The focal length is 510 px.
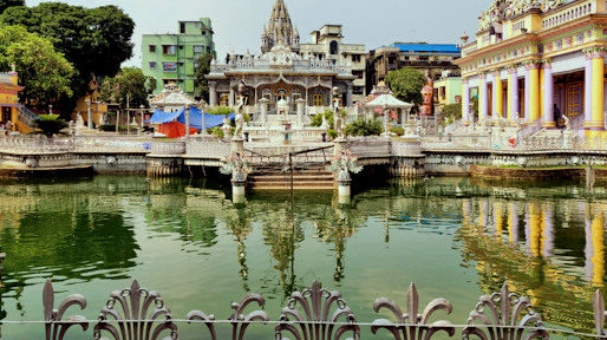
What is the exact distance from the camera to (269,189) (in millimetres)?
20926

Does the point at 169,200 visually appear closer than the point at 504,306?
No

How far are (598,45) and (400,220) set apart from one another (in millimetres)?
17809

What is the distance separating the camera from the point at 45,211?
17476 mm

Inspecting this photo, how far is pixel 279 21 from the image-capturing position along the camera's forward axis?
246ft

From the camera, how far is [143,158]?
28.9 m

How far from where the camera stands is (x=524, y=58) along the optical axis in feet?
108

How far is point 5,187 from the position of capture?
76.4 ft

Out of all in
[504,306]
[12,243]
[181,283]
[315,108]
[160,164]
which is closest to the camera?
[504,306]

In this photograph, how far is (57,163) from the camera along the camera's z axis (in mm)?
26994

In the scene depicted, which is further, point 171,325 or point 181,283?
point 181,283

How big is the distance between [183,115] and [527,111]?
22102 mm

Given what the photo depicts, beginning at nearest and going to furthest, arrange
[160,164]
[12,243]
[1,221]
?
[12,243] < [1,221] < [160,164]

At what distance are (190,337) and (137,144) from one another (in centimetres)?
2471

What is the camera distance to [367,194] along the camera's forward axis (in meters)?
21.1

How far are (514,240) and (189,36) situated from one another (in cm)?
6758

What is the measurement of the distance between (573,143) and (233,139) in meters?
17.2

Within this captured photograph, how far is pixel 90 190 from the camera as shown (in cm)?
2255

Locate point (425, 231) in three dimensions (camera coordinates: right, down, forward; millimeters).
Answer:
(3379, 1711, 14229)

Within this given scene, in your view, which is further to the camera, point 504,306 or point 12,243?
point 12,243

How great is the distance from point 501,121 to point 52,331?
30.9 metres

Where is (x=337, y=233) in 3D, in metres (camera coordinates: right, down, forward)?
(0.92, 1.72, 14.10)

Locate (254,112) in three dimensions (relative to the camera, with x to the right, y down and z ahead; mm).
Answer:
(-5074, -5941, 53244)
